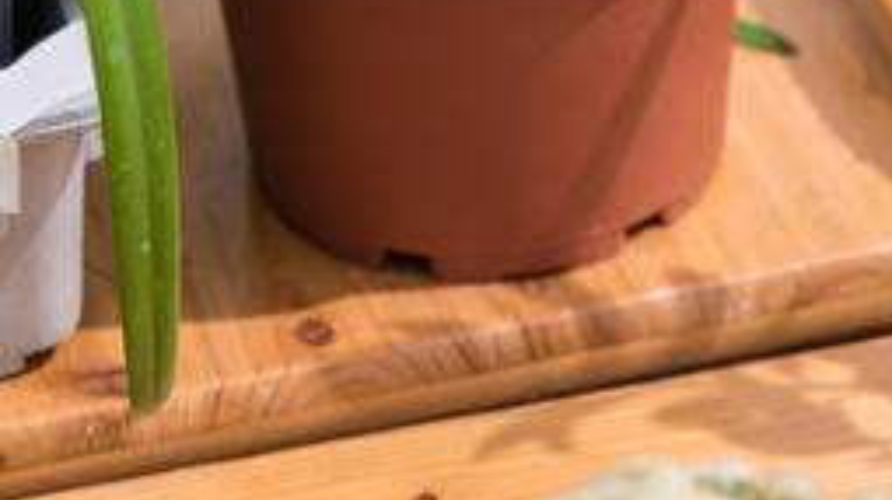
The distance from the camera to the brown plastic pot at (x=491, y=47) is 23.1 in.
